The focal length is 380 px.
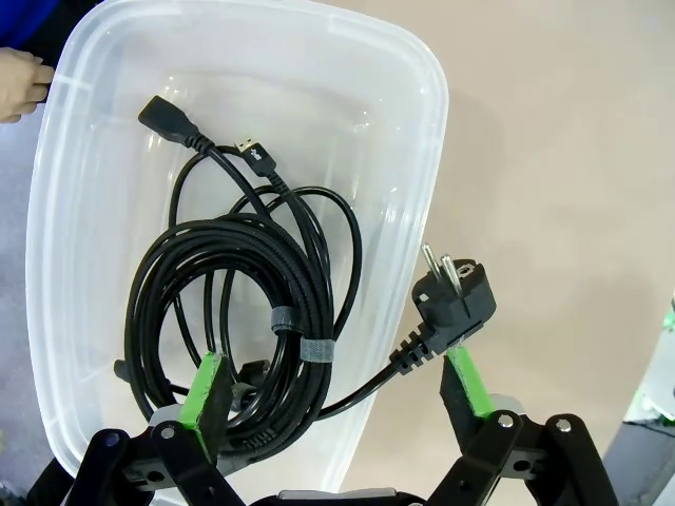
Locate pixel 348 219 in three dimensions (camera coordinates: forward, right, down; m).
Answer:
(0.263, 0.008, -0.028)

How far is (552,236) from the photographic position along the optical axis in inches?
11.64

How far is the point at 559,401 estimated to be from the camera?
33.4cm

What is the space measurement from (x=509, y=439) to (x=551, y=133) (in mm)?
278

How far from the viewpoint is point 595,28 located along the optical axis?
0.252 metres

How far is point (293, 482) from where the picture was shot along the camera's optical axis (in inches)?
13.64

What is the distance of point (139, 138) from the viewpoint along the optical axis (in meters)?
0.248

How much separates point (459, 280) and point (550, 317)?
210 mm

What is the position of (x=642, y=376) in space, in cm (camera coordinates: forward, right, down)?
(33.5, 36.5, 14.0)

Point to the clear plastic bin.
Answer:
(422, 136)

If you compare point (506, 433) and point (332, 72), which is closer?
point (506, 433)

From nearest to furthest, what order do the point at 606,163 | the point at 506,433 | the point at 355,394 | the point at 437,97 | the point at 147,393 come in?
the point at 506,433, the point at 437,97, the point at 355,394, the point at 147,393, the point at 606,163

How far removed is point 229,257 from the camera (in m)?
0.212

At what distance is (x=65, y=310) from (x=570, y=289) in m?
0.407

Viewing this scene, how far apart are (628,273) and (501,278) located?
154 mm

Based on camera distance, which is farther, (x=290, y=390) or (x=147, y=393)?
(x=147, y=393)

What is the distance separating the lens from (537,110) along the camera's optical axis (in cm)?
27.1

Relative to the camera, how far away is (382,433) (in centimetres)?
33.4
